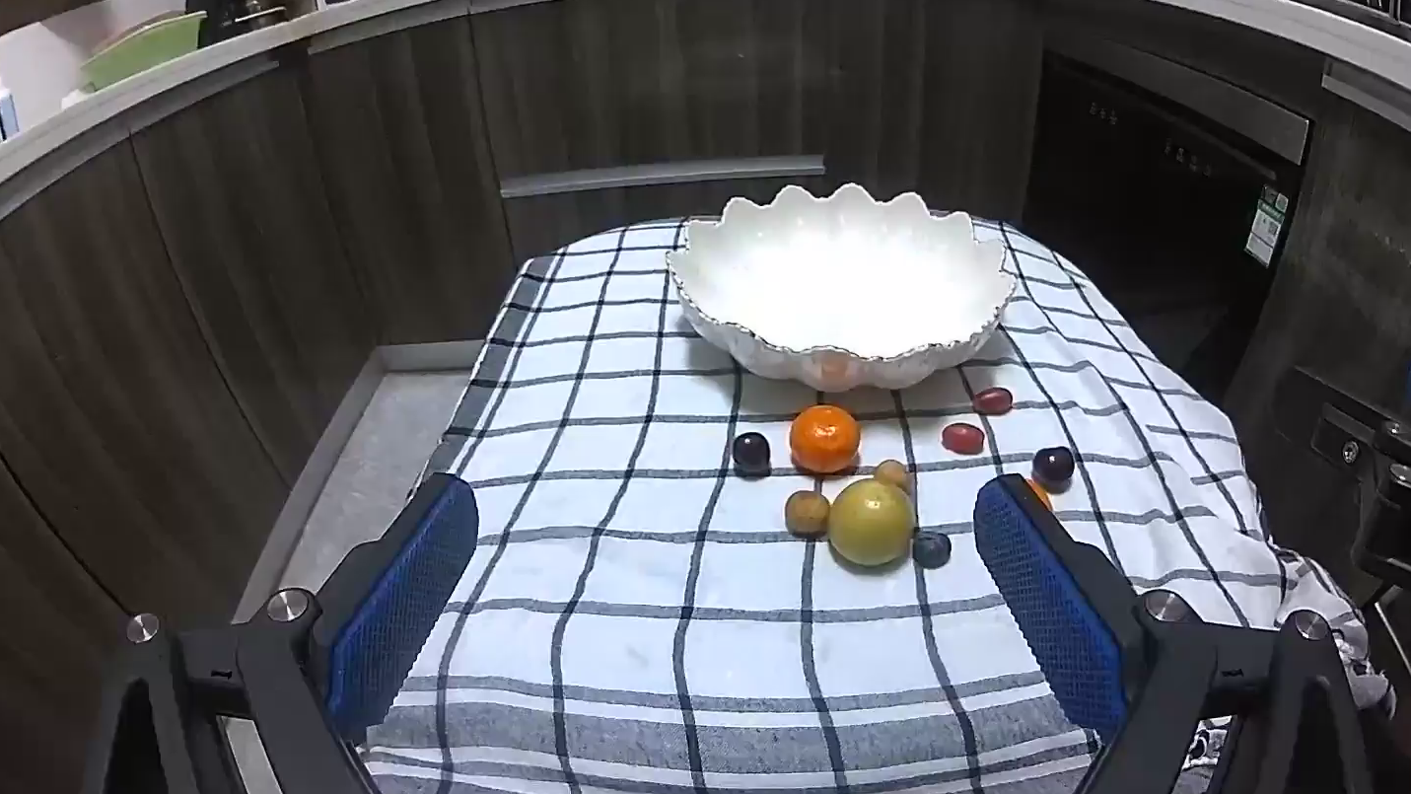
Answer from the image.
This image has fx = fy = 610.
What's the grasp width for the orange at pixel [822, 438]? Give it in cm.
Approximately 4.3 centimetres.
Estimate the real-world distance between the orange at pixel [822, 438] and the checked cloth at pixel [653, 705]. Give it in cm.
Approximately 18.6 centimetres.
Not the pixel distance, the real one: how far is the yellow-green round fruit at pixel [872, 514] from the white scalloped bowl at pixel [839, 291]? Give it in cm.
Approximately 28.6 centimetres.
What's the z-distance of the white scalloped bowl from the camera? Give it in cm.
Approximately 55.3 centimetres.
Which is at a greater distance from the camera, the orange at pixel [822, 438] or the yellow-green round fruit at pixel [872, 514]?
The orange.
